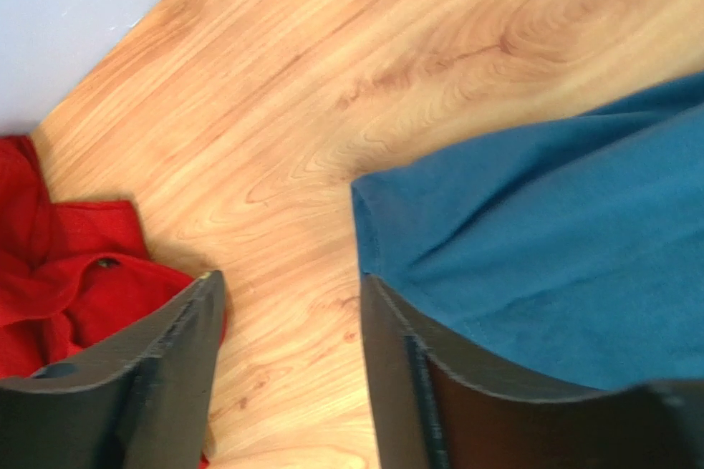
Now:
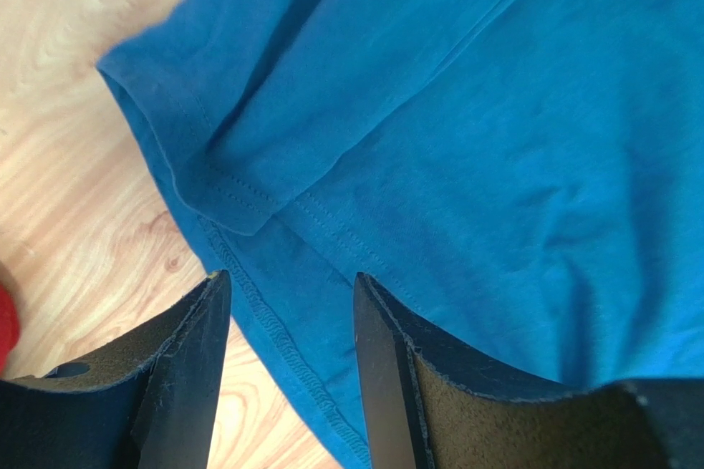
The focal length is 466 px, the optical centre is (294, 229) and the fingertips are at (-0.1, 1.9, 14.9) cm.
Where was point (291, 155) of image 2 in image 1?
[471, 286]
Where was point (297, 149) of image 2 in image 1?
[477, 283]
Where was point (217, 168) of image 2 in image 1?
[411, 279]
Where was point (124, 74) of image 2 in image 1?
[371, 197]
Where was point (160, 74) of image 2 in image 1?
[395, 204]
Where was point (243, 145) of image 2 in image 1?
[436, 268]
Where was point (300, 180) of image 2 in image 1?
[472, 307]
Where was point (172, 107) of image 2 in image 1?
[397, 230]
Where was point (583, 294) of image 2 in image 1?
out of view
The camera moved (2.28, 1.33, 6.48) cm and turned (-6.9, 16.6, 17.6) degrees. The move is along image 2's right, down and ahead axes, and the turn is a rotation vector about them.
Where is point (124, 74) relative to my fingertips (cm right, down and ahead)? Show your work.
Same point in image 1: (371, 197)
Lens distortion: small
Corrected for the turn = (371, 197) rotated by (6.9, -16.6, -17.6) degrees = (215, 139)
Shift in x = 215 − 124 = 91 px
Pixels from centre = 215 − 294 = -79 px
Depth = (focal length × move right − pixels from centre × move ahead) ÷ shift = (466 × 2.28 − (-79) × 6.48) ÷ 91 = (1062.48 − (-511.92)) ÷ 91 = 1574.4 ÷ 91 = 17.3 cm
Right of the camera = (x − centre x) × depth ÷ focal length = (124 − 294) × 17.3 ÷ 466 = -6.3 cm
Down from the camera = (y − centre y) × depth ÷ focal length = (74 − 229) × 17.3 ÷ 466 = -5.8 cm
From the fingertips = (right, down, depth) − fingertips = (-6.3, -5.8, 17.3) − (-0.1, 1.9, 14.9) = (-6.2, -7.7, 2.4) cm
Is that point where the fingertips would close? no
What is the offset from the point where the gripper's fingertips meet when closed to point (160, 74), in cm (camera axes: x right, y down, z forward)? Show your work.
Same point in image 1: (395, 204)
Lens distortion: small
Corrected for the turn = (395, 204) rotated by (6.9, -16.6, -17.6) degrees = (240, 140)
Shift in x = 240 − 160 = 80 px
Pixels from centre = 240 − 294 = -54 px
Depth = (focal length × move right − pixels from centre × move ahead) ÷ shift = (466 × 2.28 − (-54) × 6.48) ÷ 80 = (1062.48 − (-349.92)) ÷ 80 = 1412.4 ÷ 80 = 17.7 cm
Right of the camera = (x − centre x) × depth ÷ focal length = (160 − 294) × 17.7 ÷ 466 = -5.1 cm
Down from the camera = (y − centre y) × depth ÷ focal length = (74 − 229) × 17.7 ÷ 466 = -5.9 cm
From the fingertips = (right, down, depth) − fingertips = (-5.1, -5.9, 17.7) − (-0.1, 1.9, 14.9) = (-5.0, -7.8, 2.8) cm
Is that point where the fingertips would close? no
